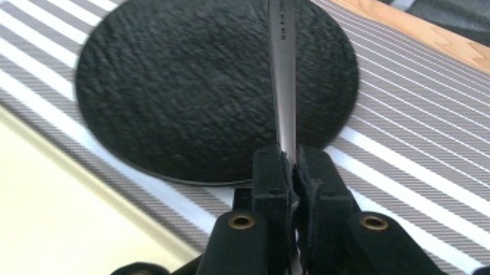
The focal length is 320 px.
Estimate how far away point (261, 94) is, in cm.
24.2
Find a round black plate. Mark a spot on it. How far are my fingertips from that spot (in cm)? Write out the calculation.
Where the fingertips would meet: pixel (282, 174), depth ~ 11.2 cm
Round black plate: pixel (202, 74), depth ~ 25.0 cm
Forward = object depth - fingertip depth = 25.0 - 11.2 = 13.8 cm
Right of the fingertips ~ -5.1 cm
Down from the fingertips ~ -7.0 cm
Distance = sqrt(forward**2 + right**2 + down**2) = sqrt(13.8**2 + (-5.1)**2 + (-7.0)**2) = 16.3 cm
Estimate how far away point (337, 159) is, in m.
0.23
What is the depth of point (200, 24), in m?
0.28
